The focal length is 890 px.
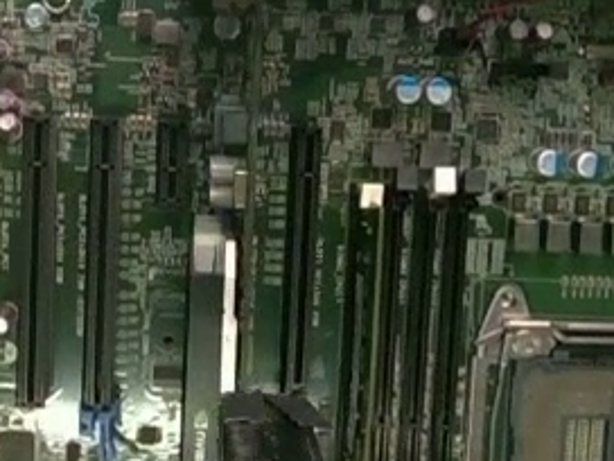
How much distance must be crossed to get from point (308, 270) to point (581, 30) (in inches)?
4.49

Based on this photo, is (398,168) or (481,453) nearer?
(398,168)

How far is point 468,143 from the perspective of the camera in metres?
0.284

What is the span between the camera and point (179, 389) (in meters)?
0.285

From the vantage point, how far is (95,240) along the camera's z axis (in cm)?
27.3

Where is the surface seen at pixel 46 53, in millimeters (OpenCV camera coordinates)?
(-80, -54, 265)

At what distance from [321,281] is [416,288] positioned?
3.0cm

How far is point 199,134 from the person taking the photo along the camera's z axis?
274 mm

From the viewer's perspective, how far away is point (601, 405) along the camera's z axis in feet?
0.990

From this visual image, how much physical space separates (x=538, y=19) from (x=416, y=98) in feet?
0.150

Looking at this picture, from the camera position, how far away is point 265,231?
280 mm

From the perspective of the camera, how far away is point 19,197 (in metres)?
0.269

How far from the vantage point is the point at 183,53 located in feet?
0.885

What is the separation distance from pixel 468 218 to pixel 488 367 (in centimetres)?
5.0

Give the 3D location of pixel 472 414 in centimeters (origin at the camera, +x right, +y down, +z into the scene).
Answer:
(5.2, 5.8, 29.7)

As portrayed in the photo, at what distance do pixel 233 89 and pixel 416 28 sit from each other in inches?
2.36

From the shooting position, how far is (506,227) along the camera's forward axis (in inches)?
11.40

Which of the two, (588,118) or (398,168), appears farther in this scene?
(588,118)

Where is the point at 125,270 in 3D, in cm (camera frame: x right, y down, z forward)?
(-5.7, 1.2, 27.8)

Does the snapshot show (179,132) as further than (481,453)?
No

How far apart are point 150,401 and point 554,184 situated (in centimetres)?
14.5
